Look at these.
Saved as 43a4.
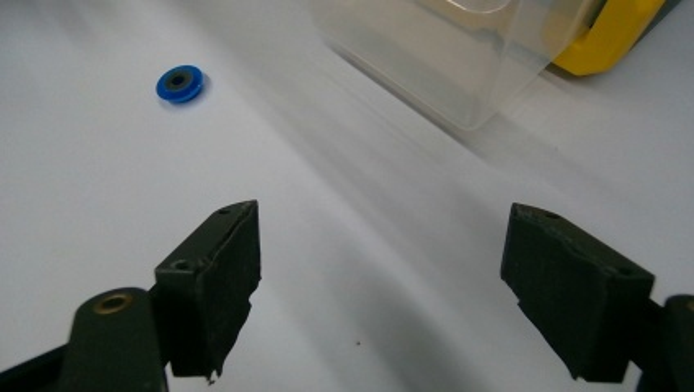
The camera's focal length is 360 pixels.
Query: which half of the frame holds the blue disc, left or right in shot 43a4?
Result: left
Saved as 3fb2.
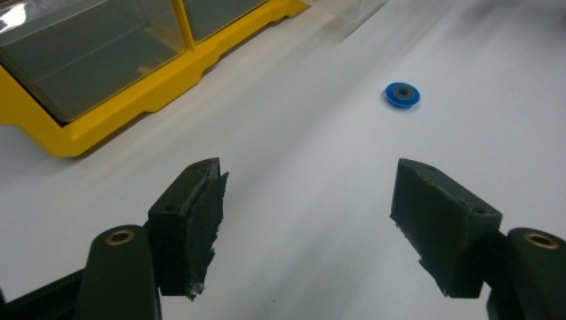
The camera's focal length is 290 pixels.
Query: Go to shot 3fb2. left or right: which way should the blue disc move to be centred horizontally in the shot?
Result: left
